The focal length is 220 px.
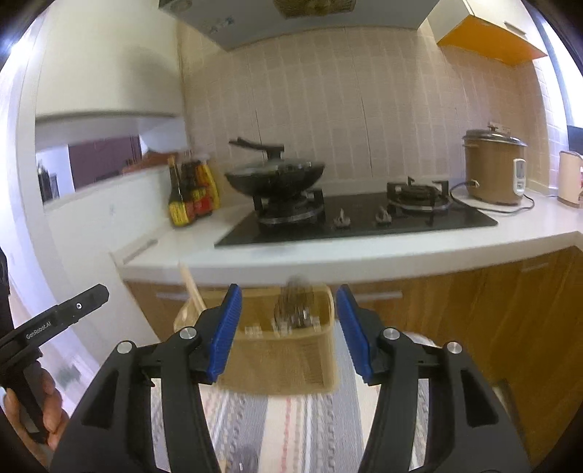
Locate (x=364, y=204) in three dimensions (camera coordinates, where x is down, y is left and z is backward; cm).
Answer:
(-10.1, -22.9, -66.5)

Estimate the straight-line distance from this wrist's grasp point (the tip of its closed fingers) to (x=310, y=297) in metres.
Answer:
0.127

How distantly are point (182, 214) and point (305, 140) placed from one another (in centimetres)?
56.8

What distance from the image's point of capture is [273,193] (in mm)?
595

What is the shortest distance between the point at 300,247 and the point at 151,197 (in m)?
0.619

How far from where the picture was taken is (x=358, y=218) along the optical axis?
54.8cm

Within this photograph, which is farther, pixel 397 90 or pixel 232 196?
pixel 232 196

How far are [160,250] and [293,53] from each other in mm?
918

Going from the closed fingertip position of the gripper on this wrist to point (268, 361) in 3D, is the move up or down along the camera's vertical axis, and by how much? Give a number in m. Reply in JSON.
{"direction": "down", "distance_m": 0.102}

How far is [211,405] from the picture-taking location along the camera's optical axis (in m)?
0.250

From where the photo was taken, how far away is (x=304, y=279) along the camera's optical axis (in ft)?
1.352

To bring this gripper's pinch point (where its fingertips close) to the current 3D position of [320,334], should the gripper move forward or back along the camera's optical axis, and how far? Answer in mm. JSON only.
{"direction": "forward", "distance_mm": 69}

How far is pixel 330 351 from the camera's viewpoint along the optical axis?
0.707 feet

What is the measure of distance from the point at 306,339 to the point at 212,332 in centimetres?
14.5

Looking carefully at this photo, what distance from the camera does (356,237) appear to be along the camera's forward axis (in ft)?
1.504

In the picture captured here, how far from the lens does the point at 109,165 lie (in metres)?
1.072

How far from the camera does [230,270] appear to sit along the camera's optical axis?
17.24 inches

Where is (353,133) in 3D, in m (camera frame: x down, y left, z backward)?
(-0.421, -0.256, -0.818)

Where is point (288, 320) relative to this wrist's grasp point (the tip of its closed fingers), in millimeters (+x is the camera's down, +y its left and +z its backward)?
(55, 3, -104)

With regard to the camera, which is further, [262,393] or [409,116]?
[409,116]

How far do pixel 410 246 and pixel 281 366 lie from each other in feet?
1.017

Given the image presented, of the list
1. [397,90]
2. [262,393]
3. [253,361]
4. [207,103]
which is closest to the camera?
[253,361]

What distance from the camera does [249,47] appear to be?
72.2cm

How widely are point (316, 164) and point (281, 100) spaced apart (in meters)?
0.436

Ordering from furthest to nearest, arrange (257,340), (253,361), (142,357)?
(253,361) > (257,340) > (142,357)

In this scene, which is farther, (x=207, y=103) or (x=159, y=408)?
(x=207, y=103)

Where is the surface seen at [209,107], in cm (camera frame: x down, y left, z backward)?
(-60.0, 37.5, -86.6)
